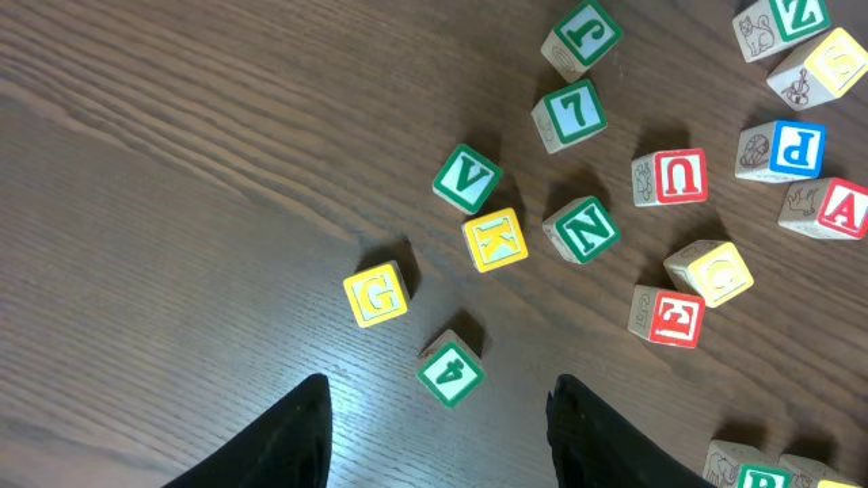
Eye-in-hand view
> How far are the gripper fingertips from the green-framed cube seen at (468,176) (mm)? Roughly is fine. Answer in a sentence.
The gap is 172 millimeters.
> How far must I translate sideways so my jaws align with the blue-framed cube seen at (781,147) (mm)? Roughly is fine. Tell me briefly.
Roughly 199 millimeters right for the blue-framed cube seen at (781,147).
> How far should the end effector advance along its axis to be level with the yellow-topped cube seen at (492,231) (mm)? Roughly is fine. Tell me briefly.
Around 159 millimeters to go.
